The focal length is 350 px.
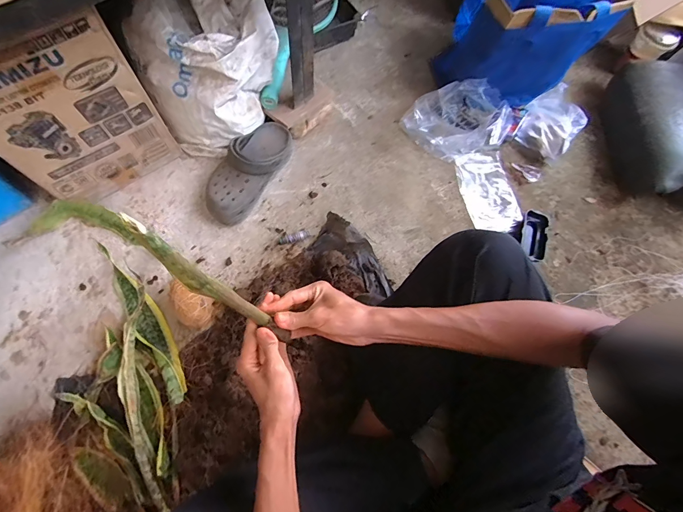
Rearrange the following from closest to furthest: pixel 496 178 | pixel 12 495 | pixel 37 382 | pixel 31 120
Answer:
1. pixel 12 495
2. pixel 31 120
3. pixel 37 382
4. pixel 496 178

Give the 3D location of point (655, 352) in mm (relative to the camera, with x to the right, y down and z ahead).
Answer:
(621, 190, 687)

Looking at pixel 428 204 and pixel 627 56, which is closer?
pixel 428 204

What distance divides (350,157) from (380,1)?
56.0 cm

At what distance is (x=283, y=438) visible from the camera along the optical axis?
1.262ft

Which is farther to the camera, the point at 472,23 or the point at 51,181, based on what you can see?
the point at 472,23

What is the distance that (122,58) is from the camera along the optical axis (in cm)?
52.7

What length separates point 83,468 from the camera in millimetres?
542

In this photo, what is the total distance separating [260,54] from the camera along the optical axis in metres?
0.662

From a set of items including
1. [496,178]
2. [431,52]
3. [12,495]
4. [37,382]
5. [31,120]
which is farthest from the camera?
[431,52]

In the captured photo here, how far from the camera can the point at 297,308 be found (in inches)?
17.78

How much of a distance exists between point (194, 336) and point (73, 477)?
26.0 centimetres

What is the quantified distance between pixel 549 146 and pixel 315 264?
0.587 m

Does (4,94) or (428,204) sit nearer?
(4,94)

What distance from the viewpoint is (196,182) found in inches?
28.21

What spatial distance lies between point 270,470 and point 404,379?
24.3 centimetres

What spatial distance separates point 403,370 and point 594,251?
0.516m

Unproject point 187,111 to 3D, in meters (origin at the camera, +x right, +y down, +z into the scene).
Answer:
(-0.297, -0.278, 0.671)

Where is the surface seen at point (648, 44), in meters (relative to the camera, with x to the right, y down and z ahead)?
(0.731, -0.504, 0.828)

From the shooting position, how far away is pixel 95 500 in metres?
0.527

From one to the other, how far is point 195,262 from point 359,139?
1.450 feet

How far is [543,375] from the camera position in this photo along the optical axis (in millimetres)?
479

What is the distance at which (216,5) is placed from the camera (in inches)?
24.37
